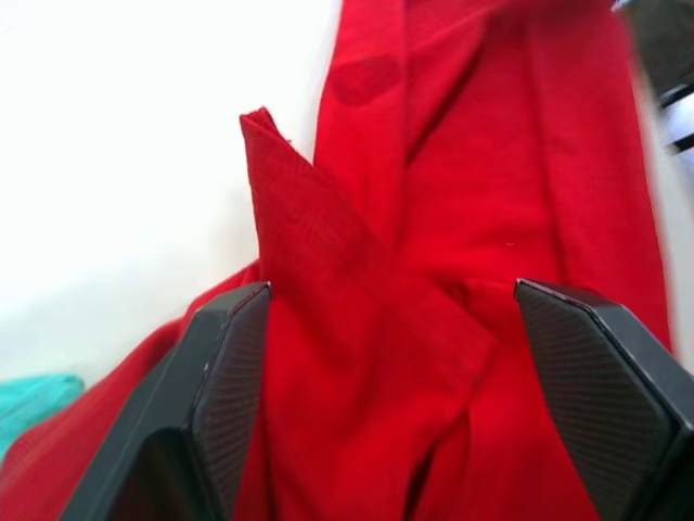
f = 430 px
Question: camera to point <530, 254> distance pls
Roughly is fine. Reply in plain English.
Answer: 18 centimetres from the camera.

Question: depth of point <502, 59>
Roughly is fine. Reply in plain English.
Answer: Its depth is about 24 centimetres.

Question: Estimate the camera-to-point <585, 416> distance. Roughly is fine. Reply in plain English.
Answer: About 7 centimetres from the camera.

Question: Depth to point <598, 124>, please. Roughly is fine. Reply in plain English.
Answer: Depth: 22 centimetres.

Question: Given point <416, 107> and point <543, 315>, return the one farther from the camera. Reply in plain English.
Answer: My answer is point <416, 107>.

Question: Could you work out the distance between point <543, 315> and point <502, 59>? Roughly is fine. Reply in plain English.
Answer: Around 20 centimetres, point to point.

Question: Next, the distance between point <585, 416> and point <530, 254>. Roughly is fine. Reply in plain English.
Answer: I'd say 12 centimetres.

